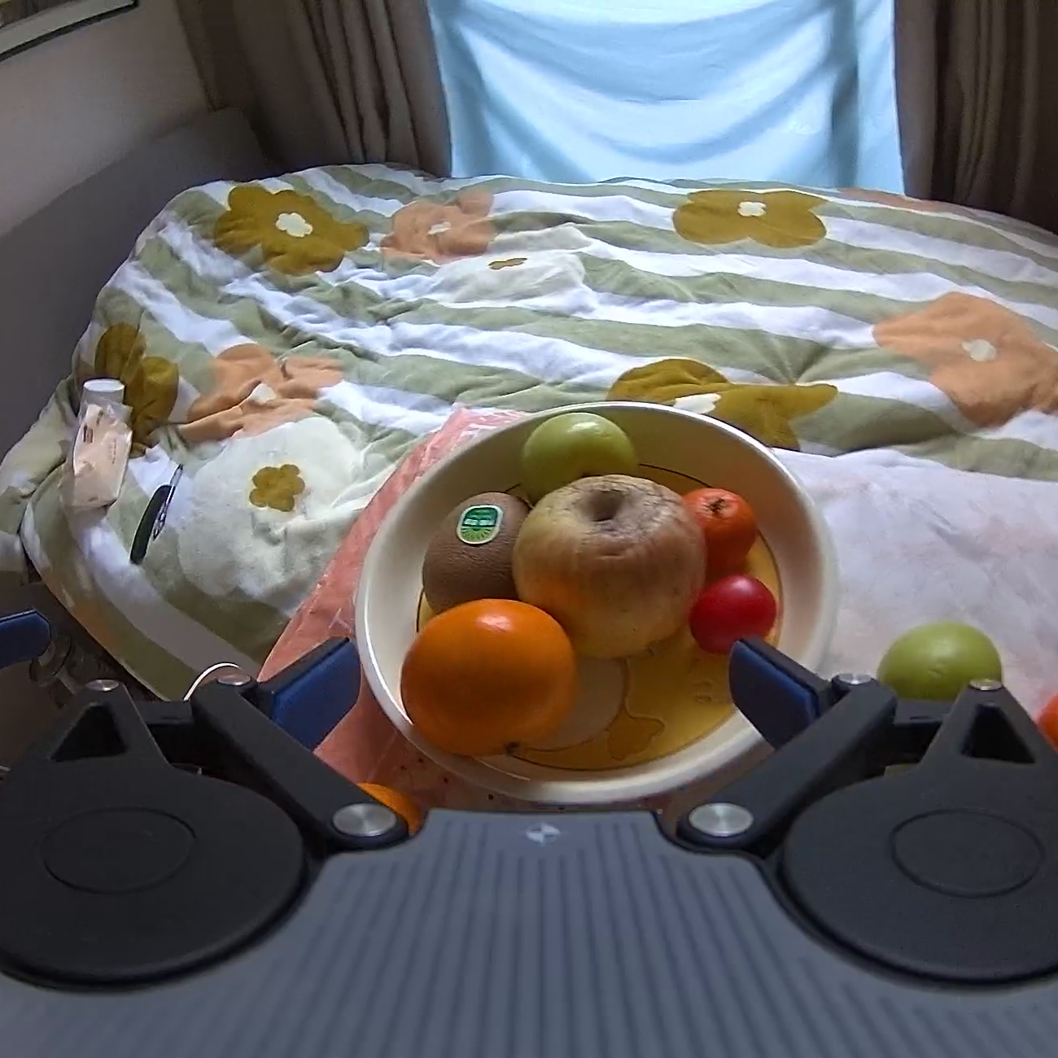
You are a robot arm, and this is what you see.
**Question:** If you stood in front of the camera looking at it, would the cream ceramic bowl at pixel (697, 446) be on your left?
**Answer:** Yes

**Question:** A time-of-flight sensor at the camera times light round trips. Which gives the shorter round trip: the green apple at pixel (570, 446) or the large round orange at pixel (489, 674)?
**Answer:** The large round orange

